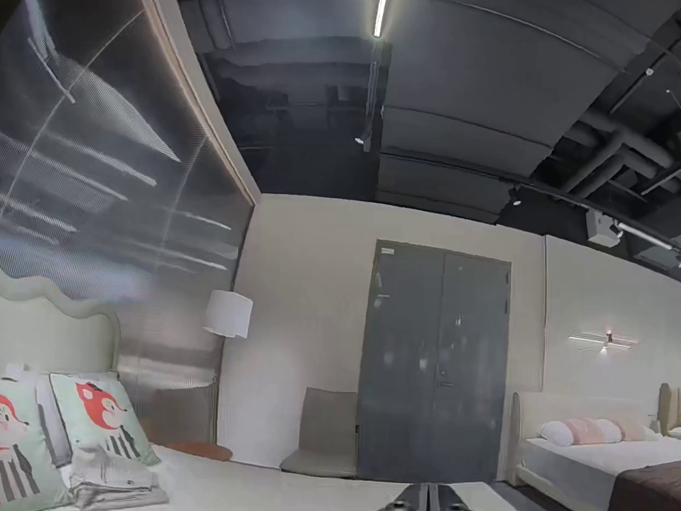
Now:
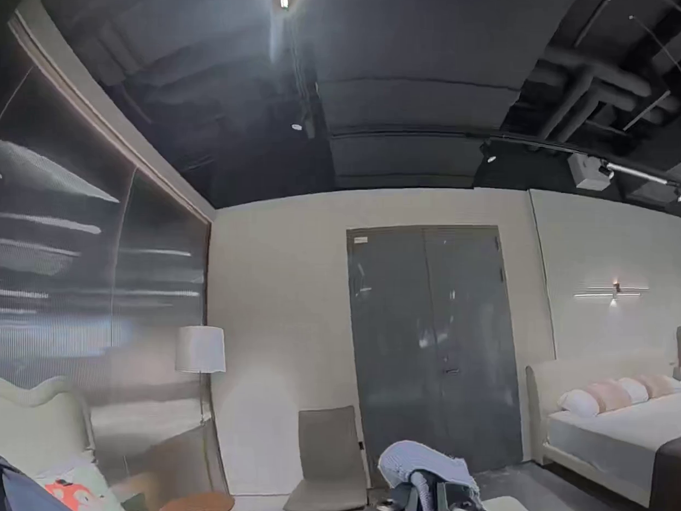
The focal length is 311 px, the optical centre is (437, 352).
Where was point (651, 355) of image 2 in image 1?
[631, 404]
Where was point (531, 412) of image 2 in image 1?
[512, 435]
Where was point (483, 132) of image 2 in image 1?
[514, 177]
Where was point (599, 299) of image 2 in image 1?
[591, 345]
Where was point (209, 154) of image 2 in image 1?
[264, 141]
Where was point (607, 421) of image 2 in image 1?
[578, 450]
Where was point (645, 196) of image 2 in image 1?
[650, 258]
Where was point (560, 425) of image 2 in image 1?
[535, 449]
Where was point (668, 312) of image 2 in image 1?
[654, 368]
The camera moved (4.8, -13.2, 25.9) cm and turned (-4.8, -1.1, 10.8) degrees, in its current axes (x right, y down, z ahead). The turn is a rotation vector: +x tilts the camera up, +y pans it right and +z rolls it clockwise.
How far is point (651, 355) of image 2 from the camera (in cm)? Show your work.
Match in image 1: (631, 404)
Lens distortion: too large to triangulate
Estimated depth ~ 291.5 cm
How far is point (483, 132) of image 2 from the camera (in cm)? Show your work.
Match in image 1: (514, 177)
Lens distortion: too large to triangulate
Estimated depth ~ 195.7 cm
